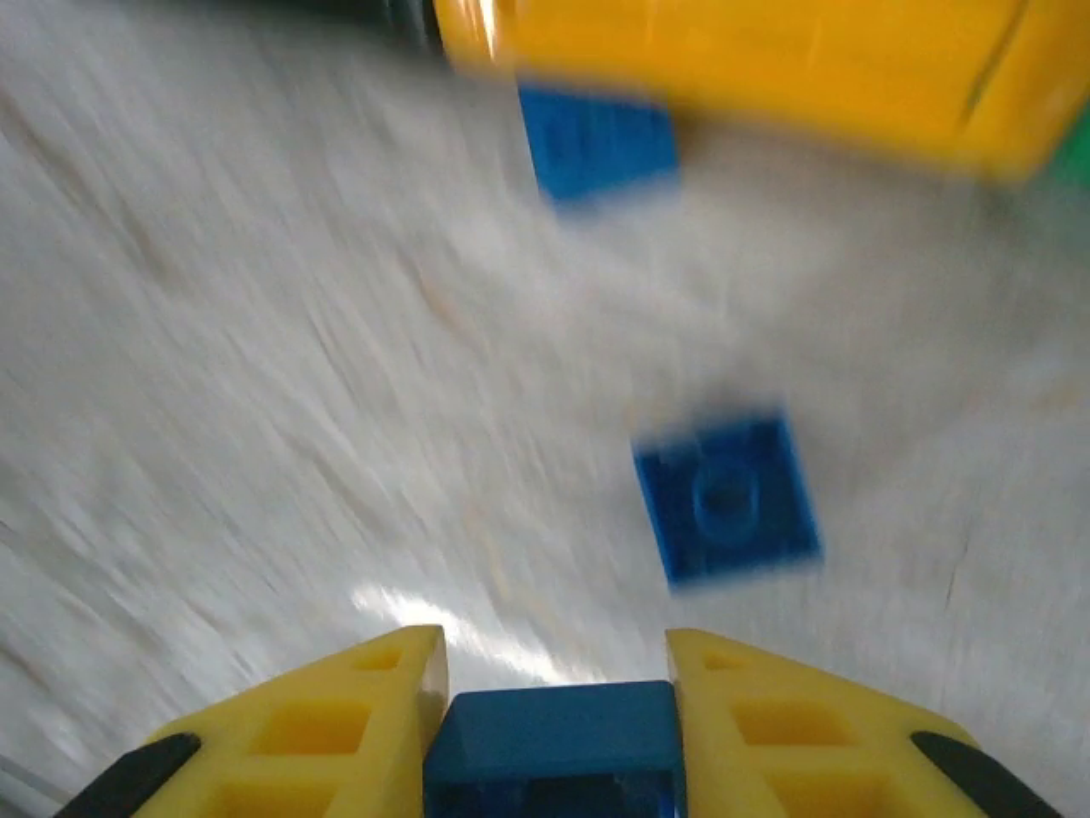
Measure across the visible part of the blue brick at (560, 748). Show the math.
Real size: about 2.3 cm
Opposite edges: (431, 748), (680, 748)
Size in pixels = 680 - 431 = 249 px
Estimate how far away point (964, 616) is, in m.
0.144
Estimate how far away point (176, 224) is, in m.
0.199
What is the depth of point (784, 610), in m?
0.154
